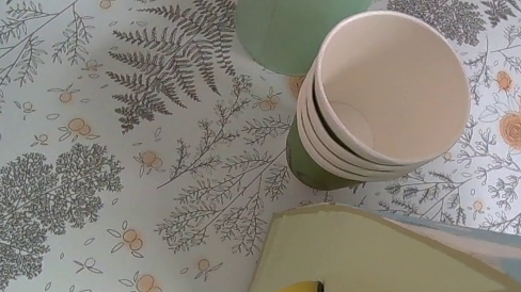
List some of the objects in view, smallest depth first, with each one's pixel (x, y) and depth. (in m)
1. paper cup: [325, 145], 0.231 m
2. paper cup: [389, 86], 0.282 m

